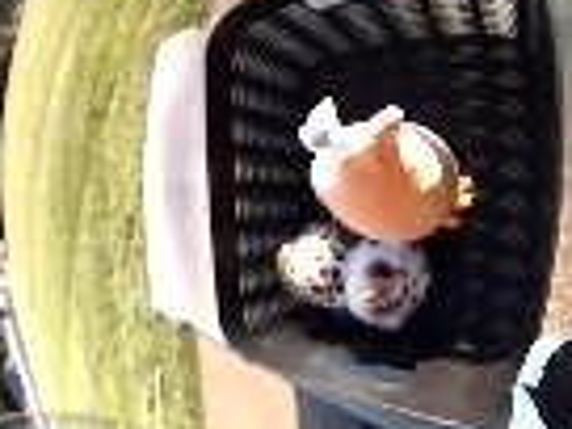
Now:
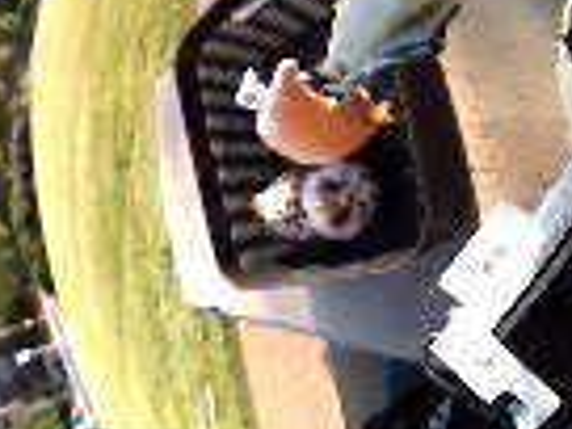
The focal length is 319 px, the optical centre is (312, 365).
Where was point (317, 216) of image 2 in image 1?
[356, 297]
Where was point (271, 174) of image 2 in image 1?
[299, 214]
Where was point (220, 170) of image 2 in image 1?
[241, 198]
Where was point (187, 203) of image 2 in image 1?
[173, 200]
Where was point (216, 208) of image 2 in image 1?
[228, 249]
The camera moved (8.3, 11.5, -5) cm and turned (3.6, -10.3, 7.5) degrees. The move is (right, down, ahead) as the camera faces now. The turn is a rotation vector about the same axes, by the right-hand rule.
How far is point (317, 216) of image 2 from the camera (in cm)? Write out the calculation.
In image 1: (356, 297)
Lens distortion: too large to triangulate
Depth by eye ≈ 33.4 cm
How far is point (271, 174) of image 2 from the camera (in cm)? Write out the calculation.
In image 1: (299, 214)
Lens distortion: too large to triangulate
Depth by eye ≈ 42.7 cm
